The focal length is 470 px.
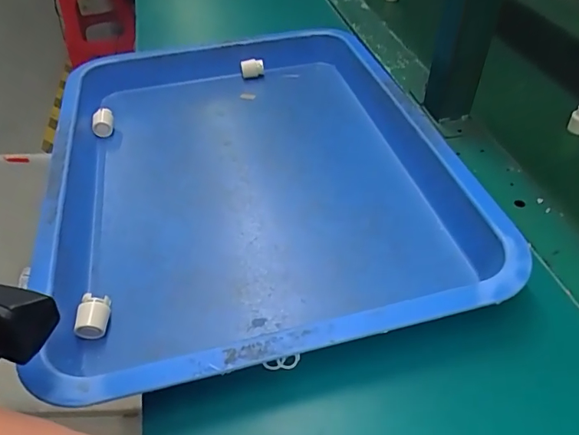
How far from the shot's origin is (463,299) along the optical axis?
29.5cm

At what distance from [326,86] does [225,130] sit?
0.485ft

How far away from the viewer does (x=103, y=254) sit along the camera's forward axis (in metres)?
0.386

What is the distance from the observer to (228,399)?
11.81 inches

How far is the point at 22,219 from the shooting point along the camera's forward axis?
110.0 cm

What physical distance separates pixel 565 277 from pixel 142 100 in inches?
18.72

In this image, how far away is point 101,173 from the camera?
1.525ft

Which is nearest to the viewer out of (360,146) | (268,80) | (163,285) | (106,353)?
(106,353)

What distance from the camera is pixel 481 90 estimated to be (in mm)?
476

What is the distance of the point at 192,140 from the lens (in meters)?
0.503

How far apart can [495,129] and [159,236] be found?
0.359 meters

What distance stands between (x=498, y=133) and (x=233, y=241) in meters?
0.308

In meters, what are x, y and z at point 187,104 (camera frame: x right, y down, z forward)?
(-0.120, -0.132, 0.550)

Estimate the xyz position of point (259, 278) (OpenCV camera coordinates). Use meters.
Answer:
(-0.022, 0.046, 0.351)

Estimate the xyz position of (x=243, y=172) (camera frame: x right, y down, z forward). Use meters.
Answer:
(-0.044, -0.043, 0.446)

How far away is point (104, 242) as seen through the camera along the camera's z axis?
0.397 metres

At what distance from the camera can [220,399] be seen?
0.300 metres

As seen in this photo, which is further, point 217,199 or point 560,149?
point 560,149

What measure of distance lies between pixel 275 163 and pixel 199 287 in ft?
0.521

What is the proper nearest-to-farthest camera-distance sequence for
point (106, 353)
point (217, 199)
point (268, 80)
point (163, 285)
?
1. point (106, 353)
2. point (163, 285)
3. point (217, 199)
4. point (268, 80)

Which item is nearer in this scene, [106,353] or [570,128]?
[106,353]

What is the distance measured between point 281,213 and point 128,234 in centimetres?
13.3

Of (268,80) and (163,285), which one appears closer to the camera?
(163,285)
